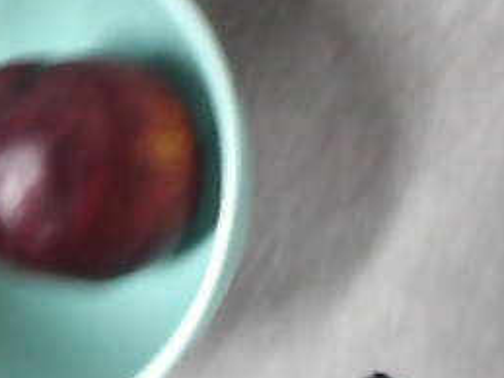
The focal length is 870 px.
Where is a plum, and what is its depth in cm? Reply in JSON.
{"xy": [67, 162], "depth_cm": 19.5}
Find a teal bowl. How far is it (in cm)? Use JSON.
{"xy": [41, 357], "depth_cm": 22.6}
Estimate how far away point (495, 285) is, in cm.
20.8
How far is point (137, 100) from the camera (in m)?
0.208
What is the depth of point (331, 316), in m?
0.224
